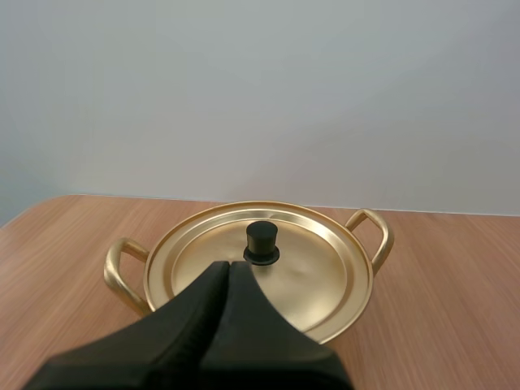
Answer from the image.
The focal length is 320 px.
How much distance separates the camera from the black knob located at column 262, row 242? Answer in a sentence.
Relative to the camera, the black knob located at column 262, row 242 sits at a depth of 22.4 centimeters.

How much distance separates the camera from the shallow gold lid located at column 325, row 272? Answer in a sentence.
Relative to the camera, the shallow gold lid located at column 325, row 272 sits at a depth of 23.4 centimeters.

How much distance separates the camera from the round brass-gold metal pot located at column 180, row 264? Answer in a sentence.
Relative to the camera, the round brass-gold metal pot located at column 180, row 264 sits at a depth of 24.2 centimeters.

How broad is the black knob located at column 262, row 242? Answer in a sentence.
To grasp the black knob located at column 262, row 242, the gripper must open about 2.0 centimeters.

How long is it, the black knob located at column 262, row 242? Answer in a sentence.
In real life, the black knob located at column 262, row 242 is about 3.2 centimeters long.

